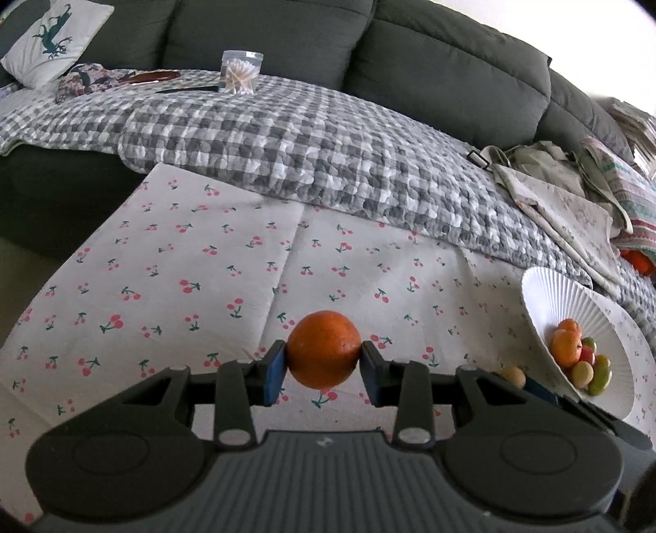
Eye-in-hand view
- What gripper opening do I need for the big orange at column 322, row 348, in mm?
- 33 mm.
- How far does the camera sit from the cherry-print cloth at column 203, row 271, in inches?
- 9.2 in.
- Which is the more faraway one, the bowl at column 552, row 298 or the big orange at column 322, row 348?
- The bowl.
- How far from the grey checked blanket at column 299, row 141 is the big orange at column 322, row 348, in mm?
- 277 mm.
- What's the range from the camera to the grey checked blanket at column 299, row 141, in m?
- 0.333 m.
